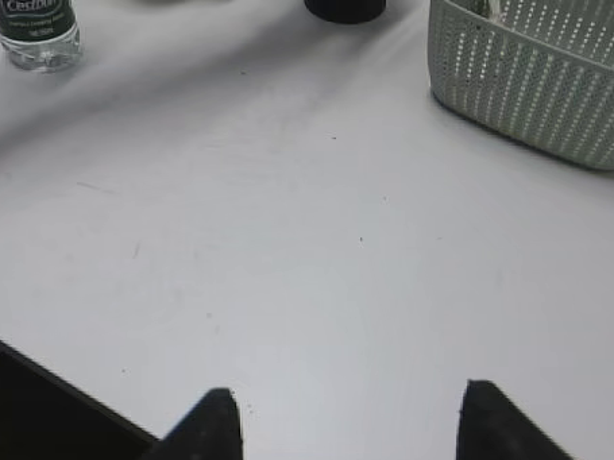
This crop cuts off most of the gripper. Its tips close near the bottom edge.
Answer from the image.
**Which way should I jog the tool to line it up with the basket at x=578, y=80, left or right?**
Right.

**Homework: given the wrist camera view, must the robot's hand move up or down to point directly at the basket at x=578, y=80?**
Up.

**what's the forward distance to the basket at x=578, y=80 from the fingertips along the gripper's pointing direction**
14.2 inches.

